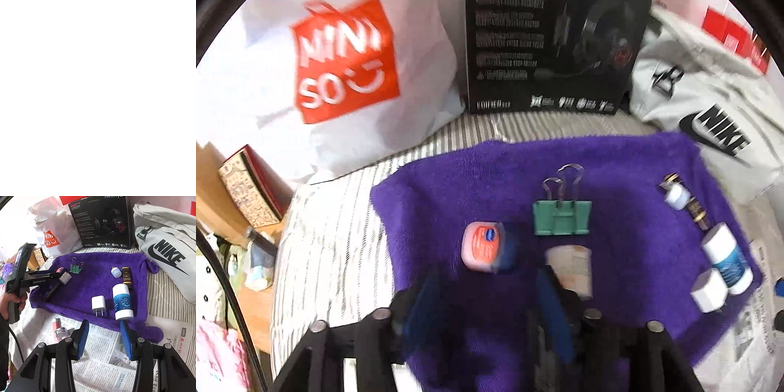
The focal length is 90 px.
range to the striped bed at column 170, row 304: 17.7 cm
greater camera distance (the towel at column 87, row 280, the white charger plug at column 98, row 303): the towel
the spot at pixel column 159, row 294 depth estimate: 20.0 cm
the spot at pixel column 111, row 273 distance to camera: 26.5 cm
